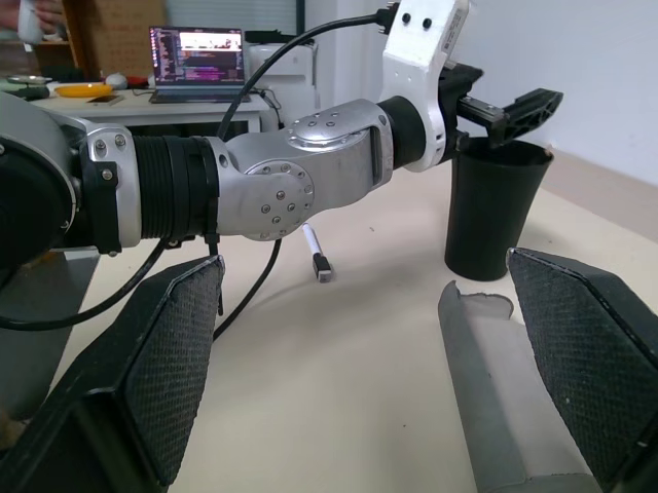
Where in the image do you see the slim marker, and how far from the camera (in millimeters)?
=> (x=317, y=256), 393 millimetres
From the camera's viewpoint, is the spot at pixel (x=489, y=285) closer in than the spot at pixel (x=105, y=211)? (Y/N)
=> N
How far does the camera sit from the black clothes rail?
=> I'd need a view that shows the black clothes rail, and this one doesn't.
Compared with the spot at pixel (x=56, y=197), is the spot at pixel (x=292, y=292) farther from the camera? (Y/N)
=> Y
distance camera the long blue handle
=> I don't see the long blue handle anywhere in the frame.
